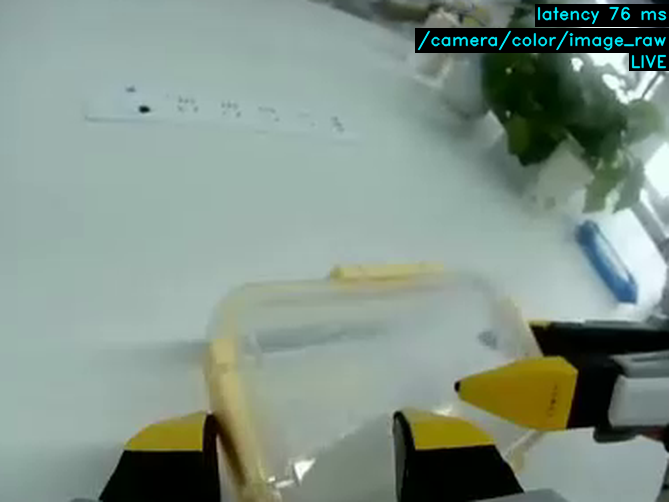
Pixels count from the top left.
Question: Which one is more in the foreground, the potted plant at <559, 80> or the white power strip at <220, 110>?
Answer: The white power strip.

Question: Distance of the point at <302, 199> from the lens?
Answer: 294 mm.

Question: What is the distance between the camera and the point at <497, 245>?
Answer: 405 mm.

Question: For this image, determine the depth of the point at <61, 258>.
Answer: 170 mm.

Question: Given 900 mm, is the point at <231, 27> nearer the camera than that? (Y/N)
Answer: Y.

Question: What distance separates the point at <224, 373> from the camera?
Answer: 112 mm.

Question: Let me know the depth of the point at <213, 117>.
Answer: 309 mm.

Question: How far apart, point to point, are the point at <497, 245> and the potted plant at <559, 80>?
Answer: 267 mm.

